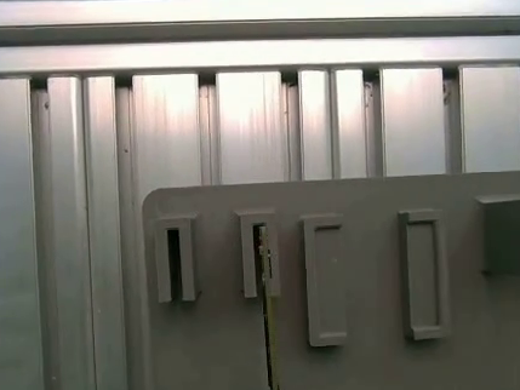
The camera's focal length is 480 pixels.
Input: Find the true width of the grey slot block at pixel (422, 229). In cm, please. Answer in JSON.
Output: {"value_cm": 2.0}
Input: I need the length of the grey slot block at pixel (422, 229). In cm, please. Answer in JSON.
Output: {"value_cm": 5.8}
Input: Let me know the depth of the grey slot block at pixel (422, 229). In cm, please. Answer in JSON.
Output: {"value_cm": 21.8}
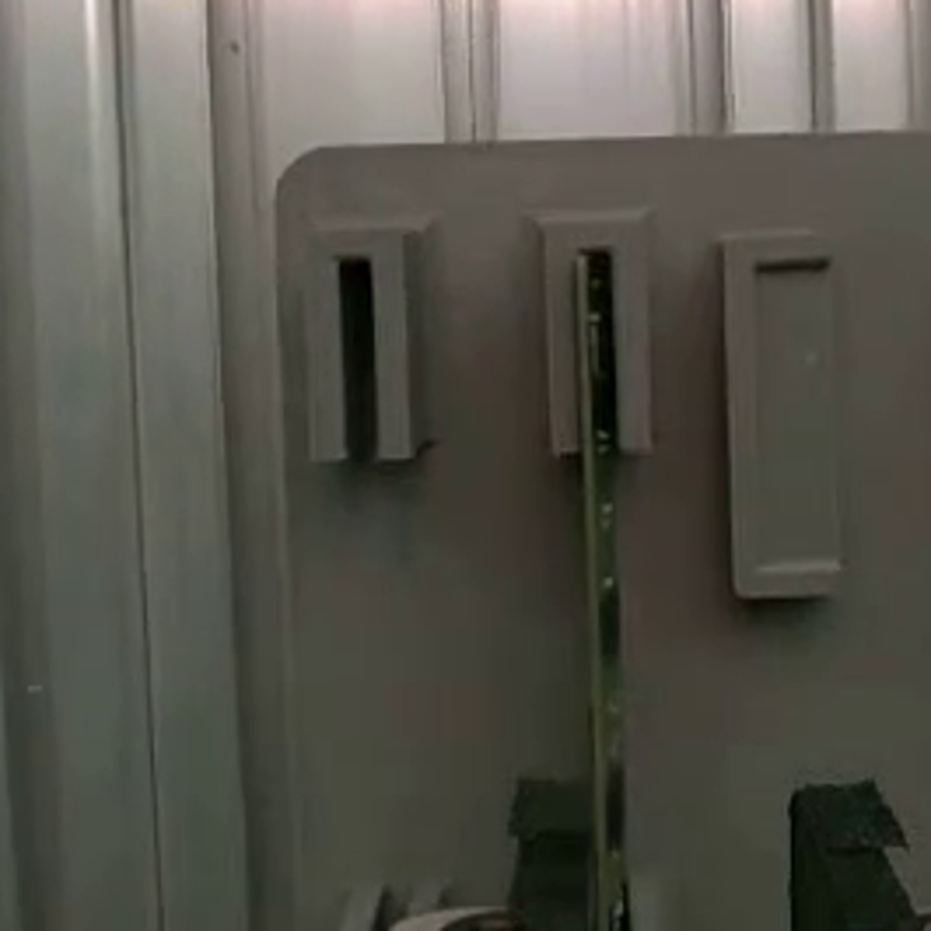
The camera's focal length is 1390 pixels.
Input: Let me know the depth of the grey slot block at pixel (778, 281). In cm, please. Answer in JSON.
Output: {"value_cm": 22.3}
